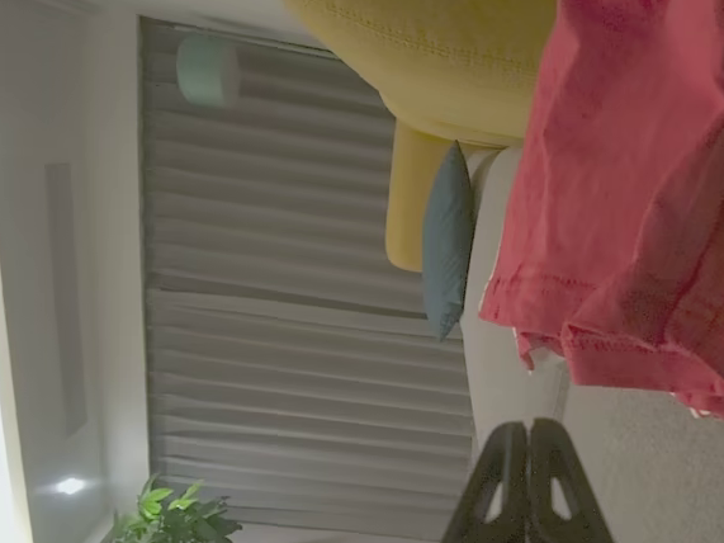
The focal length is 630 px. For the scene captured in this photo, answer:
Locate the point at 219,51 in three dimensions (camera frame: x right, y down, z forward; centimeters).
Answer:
(-63.2, -101.5, 343.3)

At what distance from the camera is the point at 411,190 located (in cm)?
302.3

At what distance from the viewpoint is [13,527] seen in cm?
354.7

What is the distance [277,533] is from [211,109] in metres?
2.66

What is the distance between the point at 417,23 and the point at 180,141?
3.70 metres

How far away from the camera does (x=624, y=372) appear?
0.18 metres

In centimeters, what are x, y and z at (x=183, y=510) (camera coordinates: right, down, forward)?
(-102.5, 137.4, 374.9)

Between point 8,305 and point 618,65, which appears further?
point 8,305

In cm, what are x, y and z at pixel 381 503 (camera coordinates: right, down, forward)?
(10.1, 161.0, 430.5)

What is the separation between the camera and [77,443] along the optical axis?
418.8 cm

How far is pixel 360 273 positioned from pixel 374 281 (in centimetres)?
9.5

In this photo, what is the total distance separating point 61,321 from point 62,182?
0.76 m

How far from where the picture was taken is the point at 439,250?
6.186 ft

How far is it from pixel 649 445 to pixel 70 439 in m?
4.38

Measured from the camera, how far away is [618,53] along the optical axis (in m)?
0.23

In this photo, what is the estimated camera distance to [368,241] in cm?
404.2

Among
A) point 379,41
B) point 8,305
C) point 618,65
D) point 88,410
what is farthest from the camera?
point 88,410

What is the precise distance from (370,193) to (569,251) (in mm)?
3827

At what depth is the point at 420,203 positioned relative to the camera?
3.03 m

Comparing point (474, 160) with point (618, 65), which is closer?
point (618, 65)

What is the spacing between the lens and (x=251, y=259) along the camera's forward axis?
162.84 inches

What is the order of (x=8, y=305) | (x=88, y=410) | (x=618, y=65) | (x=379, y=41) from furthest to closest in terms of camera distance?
(x=88, y=410) → (x=8, y=305) → (x=379, y=41) → (x=618, y=65)
